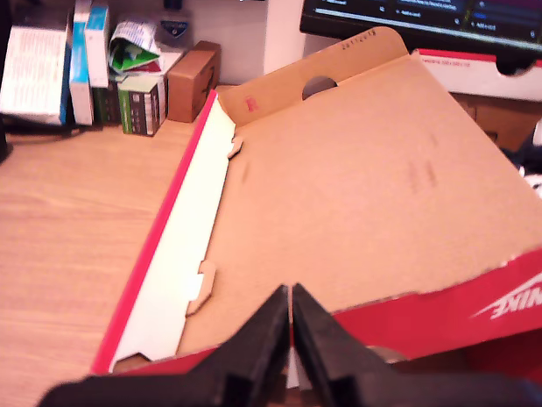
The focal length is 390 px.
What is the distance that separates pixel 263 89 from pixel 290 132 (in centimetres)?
7.6

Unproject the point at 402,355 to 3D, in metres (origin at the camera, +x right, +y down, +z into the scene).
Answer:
(0.049, 0.057, 0.146)

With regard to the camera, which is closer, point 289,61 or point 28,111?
point 28,111

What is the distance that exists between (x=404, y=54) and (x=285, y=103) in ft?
0.420

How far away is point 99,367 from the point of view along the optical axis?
0.575 feet

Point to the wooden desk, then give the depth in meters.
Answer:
(61,249), 0.288 meters

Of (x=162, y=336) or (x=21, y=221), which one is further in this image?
(x=21, y=221)

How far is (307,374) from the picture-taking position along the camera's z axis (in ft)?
0.319

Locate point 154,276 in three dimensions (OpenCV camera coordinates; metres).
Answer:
(-0.067, 0.042, 0.229)

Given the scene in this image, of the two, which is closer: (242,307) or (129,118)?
(242,307)

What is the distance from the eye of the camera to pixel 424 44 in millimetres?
434

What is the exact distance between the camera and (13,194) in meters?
0.332

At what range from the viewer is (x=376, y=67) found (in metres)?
0.405

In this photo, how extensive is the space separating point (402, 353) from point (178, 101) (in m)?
0.392

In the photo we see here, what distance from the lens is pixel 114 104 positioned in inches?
16.86

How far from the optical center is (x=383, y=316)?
0.137m

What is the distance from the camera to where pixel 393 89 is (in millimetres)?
348

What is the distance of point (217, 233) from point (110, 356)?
13.2cm
